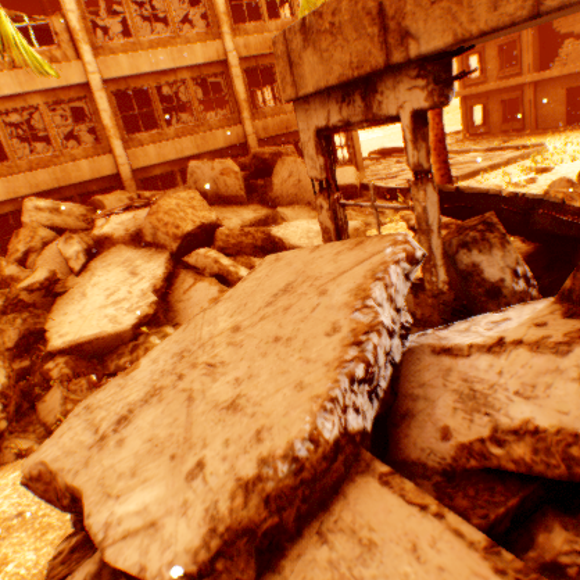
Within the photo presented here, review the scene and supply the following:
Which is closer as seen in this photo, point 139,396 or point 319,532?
point 319,532

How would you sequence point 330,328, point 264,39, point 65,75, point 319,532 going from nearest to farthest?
point 319,532, point 330,328, point 65,75, point 264,39

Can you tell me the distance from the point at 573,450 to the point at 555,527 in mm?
429

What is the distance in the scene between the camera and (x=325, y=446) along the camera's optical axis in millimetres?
2304

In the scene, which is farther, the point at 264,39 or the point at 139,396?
the point at 264,39

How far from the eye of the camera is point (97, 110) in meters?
14.9

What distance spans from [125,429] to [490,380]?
246 centimetres

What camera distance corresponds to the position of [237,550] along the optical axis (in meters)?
2.10

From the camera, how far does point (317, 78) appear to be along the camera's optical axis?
14.1 feet

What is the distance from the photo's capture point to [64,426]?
3555 mm

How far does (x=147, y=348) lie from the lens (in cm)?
826

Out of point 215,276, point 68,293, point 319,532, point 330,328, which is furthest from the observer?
point 68,293

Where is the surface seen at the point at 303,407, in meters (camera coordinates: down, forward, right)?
(0.64, 2.47, 0.07)

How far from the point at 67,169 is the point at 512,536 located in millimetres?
16036

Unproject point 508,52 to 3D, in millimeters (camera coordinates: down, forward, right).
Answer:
(-16533, 30765, 15117)

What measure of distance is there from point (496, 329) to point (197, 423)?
2.07 metres

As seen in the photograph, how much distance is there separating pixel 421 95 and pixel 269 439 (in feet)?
8.94

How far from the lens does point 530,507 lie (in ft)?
8.21

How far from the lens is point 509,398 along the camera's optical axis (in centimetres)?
265

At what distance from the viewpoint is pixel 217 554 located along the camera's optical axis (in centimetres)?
206

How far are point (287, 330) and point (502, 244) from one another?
7.84 feet

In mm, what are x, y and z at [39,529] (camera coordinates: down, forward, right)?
(2534, 4710, -2662)

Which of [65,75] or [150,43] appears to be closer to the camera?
[65,75]
